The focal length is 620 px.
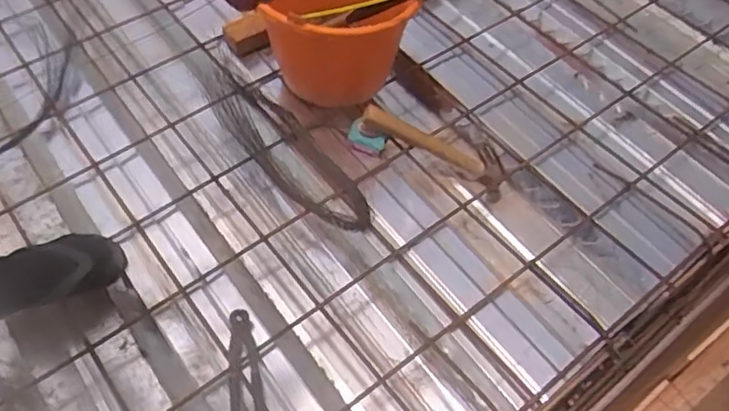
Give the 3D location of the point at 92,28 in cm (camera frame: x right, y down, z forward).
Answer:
(-56.3, -36.7, 127.7)

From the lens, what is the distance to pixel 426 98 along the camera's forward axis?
1.23 metres

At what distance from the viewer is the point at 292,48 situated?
1085 millimetres

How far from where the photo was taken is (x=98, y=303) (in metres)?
0.98

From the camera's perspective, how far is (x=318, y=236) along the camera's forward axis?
1069 mm

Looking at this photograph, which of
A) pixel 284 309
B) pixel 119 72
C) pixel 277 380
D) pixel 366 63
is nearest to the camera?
pixel 277 380

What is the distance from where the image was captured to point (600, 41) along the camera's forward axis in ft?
4.19

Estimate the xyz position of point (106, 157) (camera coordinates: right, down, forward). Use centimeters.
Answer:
(-45.5, -8.5, 108.8)

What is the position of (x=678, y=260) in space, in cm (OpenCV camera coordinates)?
(50.5, 8.8, 99.1)

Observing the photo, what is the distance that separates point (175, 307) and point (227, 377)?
0.465 ft

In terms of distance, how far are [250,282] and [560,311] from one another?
0.50 m

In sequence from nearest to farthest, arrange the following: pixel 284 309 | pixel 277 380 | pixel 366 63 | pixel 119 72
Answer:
1. pixel 277 380
2. pixel 284 309
3. pixel 366 63
4. pixel 119 72

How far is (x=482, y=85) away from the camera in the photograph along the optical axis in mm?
1218

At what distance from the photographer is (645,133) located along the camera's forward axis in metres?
1.20

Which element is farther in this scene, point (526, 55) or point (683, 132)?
point (526, 55)

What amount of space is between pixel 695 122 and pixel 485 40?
447 millimetres

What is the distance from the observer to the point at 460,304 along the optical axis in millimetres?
952

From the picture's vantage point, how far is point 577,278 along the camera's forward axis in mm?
1054

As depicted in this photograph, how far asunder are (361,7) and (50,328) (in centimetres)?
72.5

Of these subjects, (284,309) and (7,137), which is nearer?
(284,309)

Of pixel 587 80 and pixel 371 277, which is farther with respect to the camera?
pixel 587 80

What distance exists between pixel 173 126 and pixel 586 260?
784mm

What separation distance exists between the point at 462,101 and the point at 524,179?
196 millimetres
